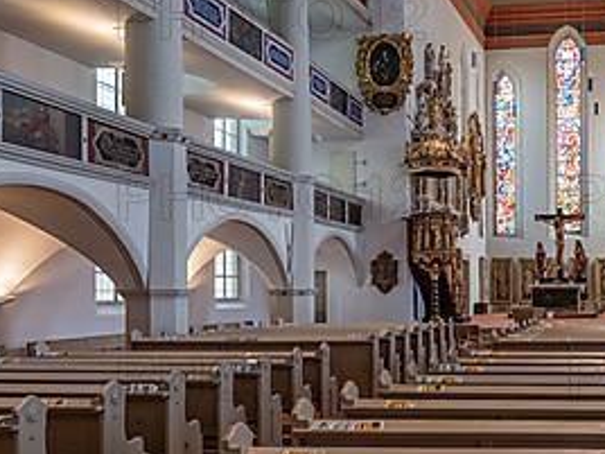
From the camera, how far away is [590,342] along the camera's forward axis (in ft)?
40.2

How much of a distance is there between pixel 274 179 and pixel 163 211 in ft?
15.5

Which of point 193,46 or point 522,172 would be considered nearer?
point 193,46

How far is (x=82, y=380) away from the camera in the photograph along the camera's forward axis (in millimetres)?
7791

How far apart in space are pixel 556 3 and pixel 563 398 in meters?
28.3

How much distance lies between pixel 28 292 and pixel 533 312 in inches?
442

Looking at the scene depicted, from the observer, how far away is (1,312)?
1762 cm

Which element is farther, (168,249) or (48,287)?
(48,287)

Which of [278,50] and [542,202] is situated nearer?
[278,50]

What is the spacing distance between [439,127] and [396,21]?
2148 mm

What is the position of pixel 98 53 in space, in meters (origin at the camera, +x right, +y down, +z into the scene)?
(-2.77, -2.36, 17.52)

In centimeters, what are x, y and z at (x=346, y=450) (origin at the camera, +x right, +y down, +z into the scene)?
(15, 77, 454)

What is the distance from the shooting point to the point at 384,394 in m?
7.02

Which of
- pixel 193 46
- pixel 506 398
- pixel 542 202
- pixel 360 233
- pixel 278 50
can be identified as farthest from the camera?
pixel 542 202

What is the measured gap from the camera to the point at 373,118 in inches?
961

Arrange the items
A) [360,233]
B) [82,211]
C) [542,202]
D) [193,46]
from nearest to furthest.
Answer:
[82,211] → [193,46] → [360,233] → [542,202]

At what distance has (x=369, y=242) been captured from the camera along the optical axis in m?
24.4

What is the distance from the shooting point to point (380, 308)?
24.1m

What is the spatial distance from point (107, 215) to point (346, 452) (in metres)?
8.94

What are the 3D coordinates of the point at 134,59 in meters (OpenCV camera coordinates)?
(-1.87, -1.86, 14.37)

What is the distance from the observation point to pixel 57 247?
17.4 meters

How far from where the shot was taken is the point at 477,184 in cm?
3046

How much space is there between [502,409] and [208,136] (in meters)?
17.3
